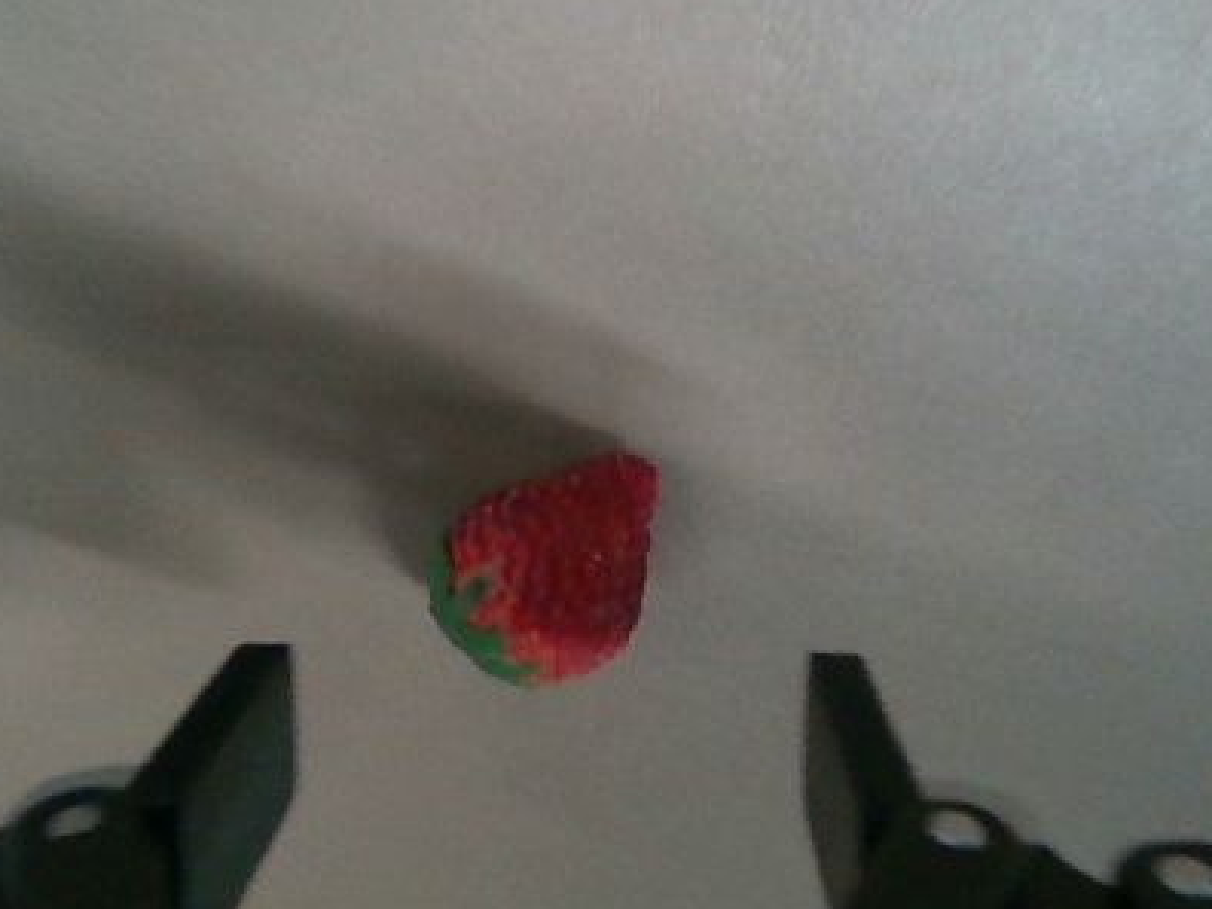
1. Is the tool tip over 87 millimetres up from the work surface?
No
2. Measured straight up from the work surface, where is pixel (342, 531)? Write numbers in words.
Zero millimetres
